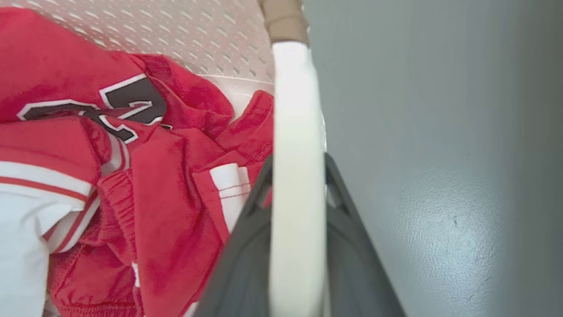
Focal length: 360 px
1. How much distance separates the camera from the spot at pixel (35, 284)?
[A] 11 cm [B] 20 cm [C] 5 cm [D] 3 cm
[B]
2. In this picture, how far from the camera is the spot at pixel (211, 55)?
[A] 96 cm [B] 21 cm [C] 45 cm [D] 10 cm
[B]
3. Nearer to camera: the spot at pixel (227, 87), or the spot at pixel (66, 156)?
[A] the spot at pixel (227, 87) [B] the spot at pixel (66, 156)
[B]
